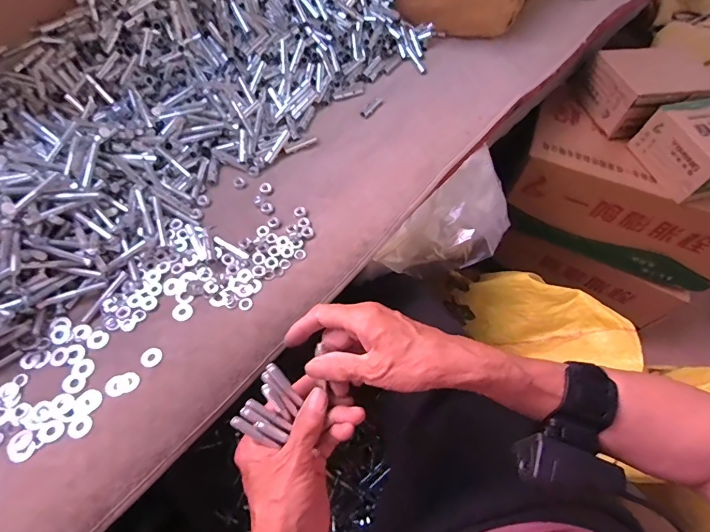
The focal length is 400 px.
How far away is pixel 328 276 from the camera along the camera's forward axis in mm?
414

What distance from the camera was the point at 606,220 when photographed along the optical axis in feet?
2.172

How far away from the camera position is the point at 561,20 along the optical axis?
2.119 feet

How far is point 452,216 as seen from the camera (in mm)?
505

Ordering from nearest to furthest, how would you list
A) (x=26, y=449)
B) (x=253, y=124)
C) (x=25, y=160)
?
(x=26, y=449) → (x=25, y=160) → (x=253, y=124)

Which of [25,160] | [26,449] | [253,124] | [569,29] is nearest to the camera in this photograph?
[26,449]

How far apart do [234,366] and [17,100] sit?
1.416 feet

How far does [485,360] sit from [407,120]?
36.0 centimetres

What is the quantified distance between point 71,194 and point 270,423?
0.942 ft

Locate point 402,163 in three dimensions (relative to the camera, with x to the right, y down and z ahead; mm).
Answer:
(58, -126, 490)

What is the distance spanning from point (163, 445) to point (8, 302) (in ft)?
0.597

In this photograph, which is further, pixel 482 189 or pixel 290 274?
pixel 482 189

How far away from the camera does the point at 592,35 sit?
625 millimetres

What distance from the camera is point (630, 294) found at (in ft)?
2.507

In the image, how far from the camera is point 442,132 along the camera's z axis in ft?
1.716

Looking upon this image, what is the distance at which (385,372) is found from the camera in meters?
0.290

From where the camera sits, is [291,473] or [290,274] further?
[290,274]

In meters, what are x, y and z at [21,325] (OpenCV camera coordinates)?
(-0.296, 0.053, 0.354)

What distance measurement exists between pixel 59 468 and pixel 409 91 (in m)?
0.561

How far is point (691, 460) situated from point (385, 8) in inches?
24.08

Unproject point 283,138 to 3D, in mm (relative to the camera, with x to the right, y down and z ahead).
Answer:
(-87, -156, 487)

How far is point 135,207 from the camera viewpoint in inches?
16.09

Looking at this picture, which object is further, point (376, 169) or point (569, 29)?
point (569, 29)
